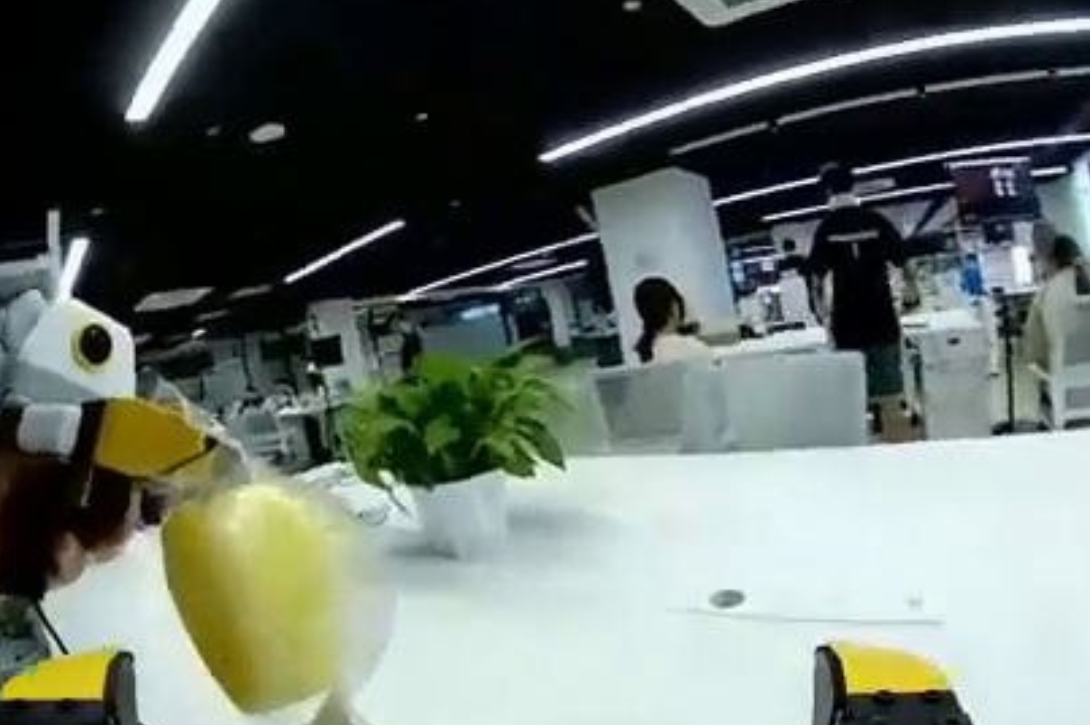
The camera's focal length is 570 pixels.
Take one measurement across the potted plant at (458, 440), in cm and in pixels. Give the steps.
Real span ~ 28.7 cm
Edges: (410, 489), (538, 361)
Span in the image = sqrt((538 - 410)**2 + (489 - 361)**2) = 181 px
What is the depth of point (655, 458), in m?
1.20
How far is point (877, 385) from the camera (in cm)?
218.1
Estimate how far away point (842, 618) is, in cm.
44.6
